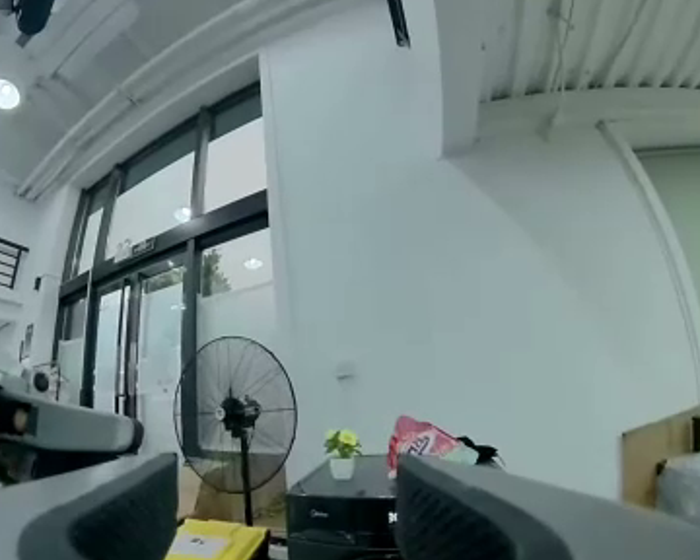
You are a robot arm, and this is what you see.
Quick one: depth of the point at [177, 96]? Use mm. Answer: Close to 2963 millimetres.
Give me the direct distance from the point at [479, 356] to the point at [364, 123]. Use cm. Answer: It comes to 168.8 centimetres.
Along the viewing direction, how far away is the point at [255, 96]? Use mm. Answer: Approximately 3124 millimetres.
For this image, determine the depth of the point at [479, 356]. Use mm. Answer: Somewhere near 1406 millimetres.
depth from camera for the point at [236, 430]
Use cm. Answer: It's 124.5 centimetres away.
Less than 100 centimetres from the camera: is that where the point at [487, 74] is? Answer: no
